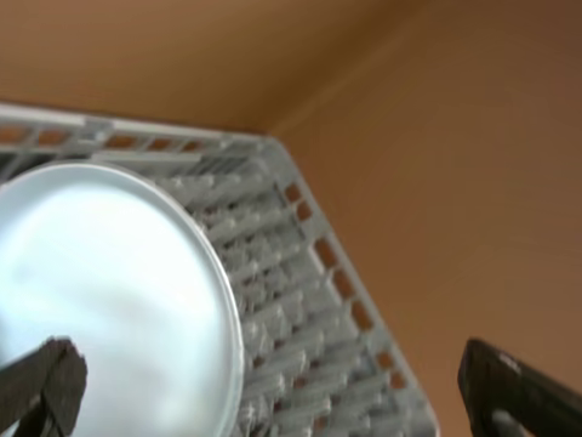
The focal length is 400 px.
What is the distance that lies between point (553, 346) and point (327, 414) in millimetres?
447

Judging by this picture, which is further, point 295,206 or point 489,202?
point 489,202

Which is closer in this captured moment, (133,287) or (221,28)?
(133,287)

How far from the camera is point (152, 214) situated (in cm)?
20.8

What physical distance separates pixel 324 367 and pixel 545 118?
20.85 inches

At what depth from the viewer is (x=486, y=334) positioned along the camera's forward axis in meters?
0.735

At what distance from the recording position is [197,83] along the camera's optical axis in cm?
53.2

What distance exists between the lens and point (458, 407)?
77.4 cm

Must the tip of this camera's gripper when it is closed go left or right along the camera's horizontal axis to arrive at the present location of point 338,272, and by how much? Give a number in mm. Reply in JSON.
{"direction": "right", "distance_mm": 79}

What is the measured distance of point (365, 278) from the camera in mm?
818

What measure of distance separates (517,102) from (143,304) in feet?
2.253

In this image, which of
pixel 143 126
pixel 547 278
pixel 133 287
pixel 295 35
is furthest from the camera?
pixel 547 278

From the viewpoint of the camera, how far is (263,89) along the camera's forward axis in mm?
657

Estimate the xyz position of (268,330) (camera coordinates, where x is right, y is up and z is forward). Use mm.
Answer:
(-29, -140, 491)

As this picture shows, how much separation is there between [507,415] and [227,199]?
1.514ft

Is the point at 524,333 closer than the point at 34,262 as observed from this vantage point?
No

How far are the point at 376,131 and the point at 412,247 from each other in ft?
0.767

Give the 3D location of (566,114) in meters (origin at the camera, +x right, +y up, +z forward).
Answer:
(0.437, 0.164, 0.639)

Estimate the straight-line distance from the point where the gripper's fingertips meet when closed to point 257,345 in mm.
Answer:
385

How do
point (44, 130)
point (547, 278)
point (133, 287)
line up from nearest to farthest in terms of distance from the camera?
point (133, 287) → point (44, 130) → point (547, 278)

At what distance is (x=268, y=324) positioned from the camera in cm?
49.7

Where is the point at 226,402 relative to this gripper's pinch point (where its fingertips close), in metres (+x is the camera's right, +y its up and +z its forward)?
(-0.027, -0.057, 0.097)

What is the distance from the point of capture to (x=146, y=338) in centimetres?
20.7

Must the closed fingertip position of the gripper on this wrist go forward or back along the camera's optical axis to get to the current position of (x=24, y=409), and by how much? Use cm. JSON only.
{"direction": "back", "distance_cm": 2.3}

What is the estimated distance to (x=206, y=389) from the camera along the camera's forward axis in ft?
0.645

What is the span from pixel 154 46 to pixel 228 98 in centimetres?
20.6

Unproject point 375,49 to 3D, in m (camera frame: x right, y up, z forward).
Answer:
(0.154, 0.311, 0.728)
